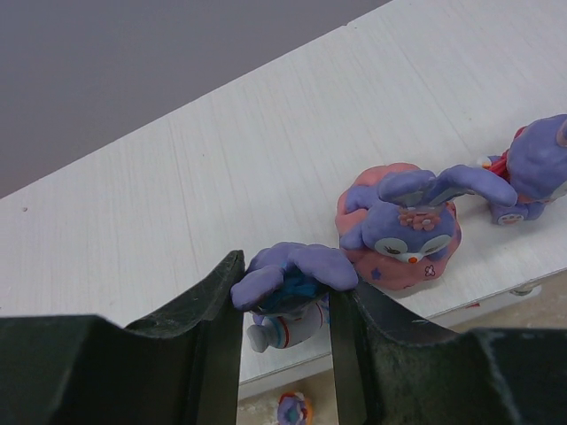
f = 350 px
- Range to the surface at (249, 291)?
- 11.2cm
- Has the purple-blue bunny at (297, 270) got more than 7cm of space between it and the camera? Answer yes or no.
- Yes
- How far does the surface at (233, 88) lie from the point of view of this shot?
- 25.4cm
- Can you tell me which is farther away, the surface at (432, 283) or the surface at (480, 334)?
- The surface at (432, 283)
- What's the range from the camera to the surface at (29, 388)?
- 3.2cm
